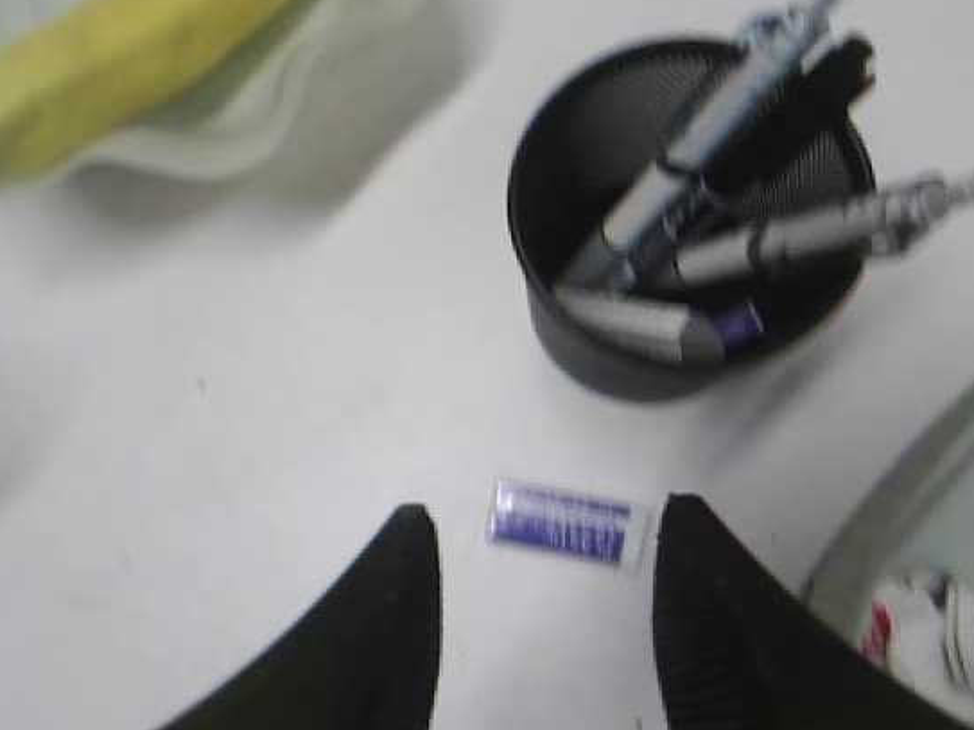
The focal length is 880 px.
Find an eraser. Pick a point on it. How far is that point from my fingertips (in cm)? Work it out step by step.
Where the fingertips would meet: at (551, 569), depth ≈ 12.1 cm
Eraser: at (567, 521), depth ≈ 27.9 cm
Forward = object depth - fingertip depth = 27.9 - 12.1 = 15.8 cm
Right of the fingertips ≈ 0.4 cm
Down from the fingertips ≈ 1.8 cm
Distance = √(forward² + right² + down²) = √(15.8² + 0.4² + 1.8²) = 15.9 cm
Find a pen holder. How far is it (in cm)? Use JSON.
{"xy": [693, 221], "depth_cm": 21.9}
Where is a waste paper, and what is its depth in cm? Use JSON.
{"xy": [962, 660], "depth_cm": 24.6}
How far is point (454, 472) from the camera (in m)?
0.281
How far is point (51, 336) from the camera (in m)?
0.287
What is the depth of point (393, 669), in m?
0.089
